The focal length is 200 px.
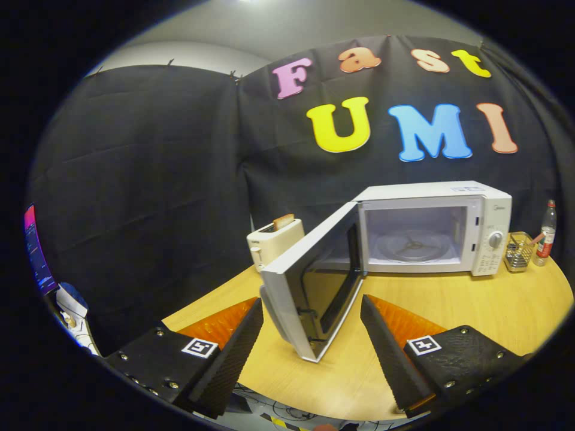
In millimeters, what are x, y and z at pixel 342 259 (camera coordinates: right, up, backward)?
(101, -94, -346)

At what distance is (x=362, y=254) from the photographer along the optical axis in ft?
1.515

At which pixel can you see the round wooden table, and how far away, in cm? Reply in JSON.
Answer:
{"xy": [462, 305], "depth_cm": 23.8}

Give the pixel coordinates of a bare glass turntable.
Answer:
[411,245]

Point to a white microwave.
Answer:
(480, 197)

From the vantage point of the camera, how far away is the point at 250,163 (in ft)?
3.448

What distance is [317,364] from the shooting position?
238 mm

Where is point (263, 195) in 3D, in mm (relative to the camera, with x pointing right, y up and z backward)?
(-130, 124, -1053)

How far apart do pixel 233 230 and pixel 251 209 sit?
187 millimetres

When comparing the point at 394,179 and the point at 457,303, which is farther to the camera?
the point at 394,179

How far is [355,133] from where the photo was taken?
77.6 cm

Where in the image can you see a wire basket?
(518,251)

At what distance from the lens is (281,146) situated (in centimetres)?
97.2

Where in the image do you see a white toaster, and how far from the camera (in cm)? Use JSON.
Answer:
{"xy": [271, 242], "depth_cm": 59.3}

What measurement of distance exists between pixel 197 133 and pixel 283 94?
1.688ft

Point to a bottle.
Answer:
[547,233]

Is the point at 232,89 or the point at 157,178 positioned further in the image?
the point at 232,89

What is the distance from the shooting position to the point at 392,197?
39.5cm

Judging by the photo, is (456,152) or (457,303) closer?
(457,303)

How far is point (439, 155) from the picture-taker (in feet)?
1.963

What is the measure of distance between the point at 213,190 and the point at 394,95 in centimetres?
100.0

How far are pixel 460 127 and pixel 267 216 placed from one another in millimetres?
1106

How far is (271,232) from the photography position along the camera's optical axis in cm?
62.9
